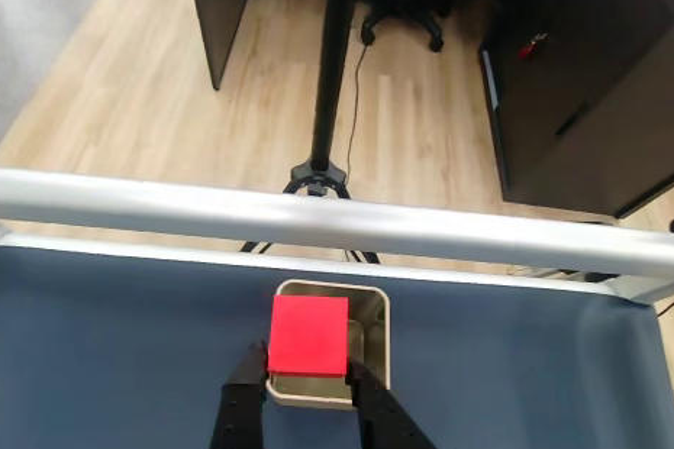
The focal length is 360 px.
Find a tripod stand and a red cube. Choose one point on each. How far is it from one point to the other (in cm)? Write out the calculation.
Tripod stand: pixel (328, 102), depth: about 43.7 cm
Red cube: pixel (308, 335), depth: about 15.0 cm
Offset in the image plane: about 23.7 cm
Depth offset = 43.7 - 15.0 = 28.7 cm
Total distance = sqrt(offset in the image plane^2 + depth offset^2) = sqrt(23.7^2 + 28.7^2) = 37.2 cm
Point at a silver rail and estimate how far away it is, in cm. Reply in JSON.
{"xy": [302, 213], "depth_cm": 24.3}
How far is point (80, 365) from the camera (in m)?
0.278
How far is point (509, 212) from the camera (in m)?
1.219
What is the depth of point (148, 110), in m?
1.294
